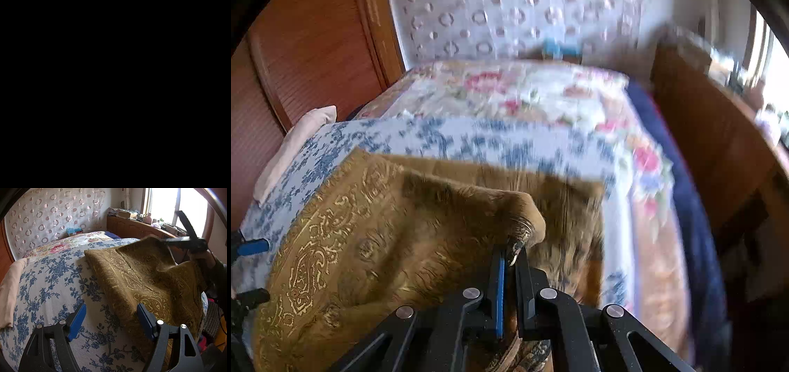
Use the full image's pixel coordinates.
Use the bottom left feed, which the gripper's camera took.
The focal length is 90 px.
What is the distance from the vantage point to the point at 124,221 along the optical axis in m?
1.42

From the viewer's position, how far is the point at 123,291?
0.450 ft

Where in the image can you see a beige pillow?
(9,290)

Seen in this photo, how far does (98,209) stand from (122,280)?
216.3 centimetres

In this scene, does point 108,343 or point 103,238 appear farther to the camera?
point 103,238

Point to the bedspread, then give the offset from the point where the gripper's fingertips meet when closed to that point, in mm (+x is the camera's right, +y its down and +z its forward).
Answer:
(49, 287), offset (-144, -26, 37)

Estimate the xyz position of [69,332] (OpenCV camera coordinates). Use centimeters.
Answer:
(-3.7, 4.3, 6.2)

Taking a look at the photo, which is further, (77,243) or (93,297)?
(77,243)

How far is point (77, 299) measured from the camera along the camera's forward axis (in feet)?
0.51

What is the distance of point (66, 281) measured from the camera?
184 millimetres

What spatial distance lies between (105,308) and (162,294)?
0.357 ft

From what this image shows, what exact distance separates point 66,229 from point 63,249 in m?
1.04

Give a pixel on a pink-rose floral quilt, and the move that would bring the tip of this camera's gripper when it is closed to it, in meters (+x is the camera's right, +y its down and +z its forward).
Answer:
(73, 242), offset (-0.489, -0.569, 0.845)

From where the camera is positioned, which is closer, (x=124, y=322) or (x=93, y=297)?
(x=124, y=322)

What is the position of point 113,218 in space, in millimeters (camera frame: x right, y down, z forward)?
(53, -1476, 1603)

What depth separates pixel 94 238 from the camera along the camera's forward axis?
1075 mm

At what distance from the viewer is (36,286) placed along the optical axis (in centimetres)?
16.3

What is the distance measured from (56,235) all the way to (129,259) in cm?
191.7

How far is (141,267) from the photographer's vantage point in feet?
0.70

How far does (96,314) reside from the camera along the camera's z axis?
0.14 m
